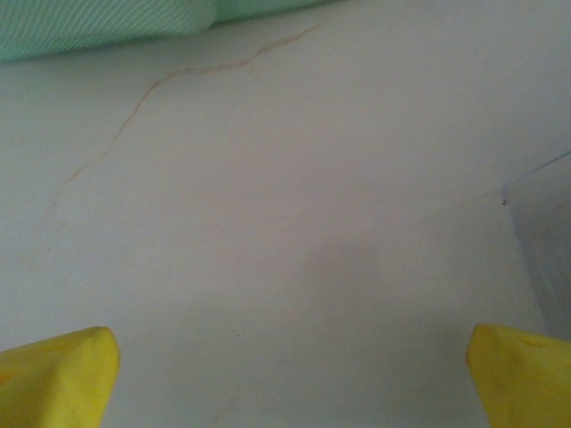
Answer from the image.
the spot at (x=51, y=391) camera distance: 2.8 inches
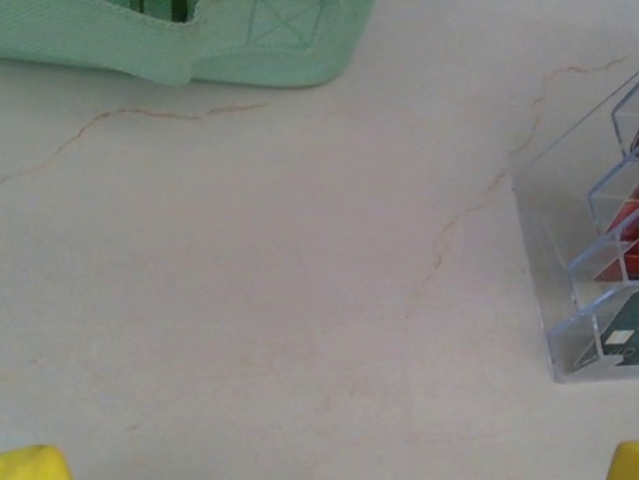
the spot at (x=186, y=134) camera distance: 9.3 inches
